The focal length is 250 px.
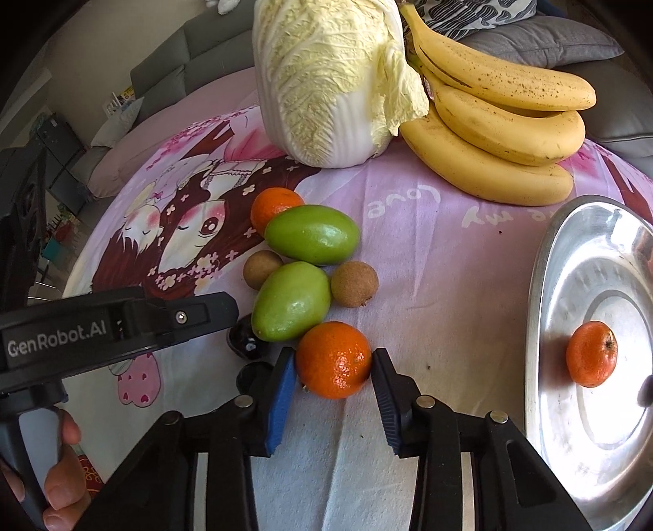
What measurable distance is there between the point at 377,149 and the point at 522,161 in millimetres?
116

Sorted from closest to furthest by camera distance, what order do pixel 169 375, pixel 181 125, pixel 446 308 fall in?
pixel 446 308, pixel 169 375, pixel 181 125

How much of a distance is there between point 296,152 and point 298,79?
0.234 ft

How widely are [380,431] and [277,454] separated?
58mm

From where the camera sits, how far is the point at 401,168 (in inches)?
7.07

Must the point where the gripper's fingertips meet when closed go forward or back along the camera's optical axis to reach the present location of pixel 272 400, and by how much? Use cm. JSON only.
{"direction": "back", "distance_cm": 5.0}

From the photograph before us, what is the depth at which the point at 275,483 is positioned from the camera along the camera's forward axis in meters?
0.10

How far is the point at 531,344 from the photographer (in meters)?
0.08

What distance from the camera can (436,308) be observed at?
0.425 feet

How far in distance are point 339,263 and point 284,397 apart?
0.09 meters

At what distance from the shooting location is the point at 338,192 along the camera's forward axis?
0.18m

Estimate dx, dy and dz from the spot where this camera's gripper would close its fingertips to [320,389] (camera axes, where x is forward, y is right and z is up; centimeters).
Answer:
(-2.2, -0.6, -0.9)

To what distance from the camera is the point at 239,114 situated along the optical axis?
33.9cm

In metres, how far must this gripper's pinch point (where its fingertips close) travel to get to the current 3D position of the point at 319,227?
0.07

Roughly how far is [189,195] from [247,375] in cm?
22.2

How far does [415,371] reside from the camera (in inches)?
4.66

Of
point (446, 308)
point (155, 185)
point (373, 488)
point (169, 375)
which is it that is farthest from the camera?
point (155, 185)

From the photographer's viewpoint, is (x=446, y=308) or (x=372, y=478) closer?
(x=372, y=478)

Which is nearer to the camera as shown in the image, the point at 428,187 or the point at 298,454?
the point at 298,454

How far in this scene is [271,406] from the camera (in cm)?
7.7

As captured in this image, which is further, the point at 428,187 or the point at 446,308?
the point at 428,187

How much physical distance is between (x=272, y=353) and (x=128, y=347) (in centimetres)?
8.1

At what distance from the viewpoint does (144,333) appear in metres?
0.09

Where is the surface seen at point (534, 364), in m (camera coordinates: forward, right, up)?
(0.076, 0.086, -0.032)

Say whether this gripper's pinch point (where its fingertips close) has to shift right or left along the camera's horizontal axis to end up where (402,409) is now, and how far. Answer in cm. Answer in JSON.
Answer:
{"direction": "right", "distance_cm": 2.2}

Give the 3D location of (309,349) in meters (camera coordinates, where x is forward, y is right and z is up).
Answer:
(0.110, -0.010, -0.027)

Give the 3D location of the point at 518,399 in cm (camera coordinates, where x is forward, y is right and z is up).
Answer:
(9.5, 9.9, -5.8)
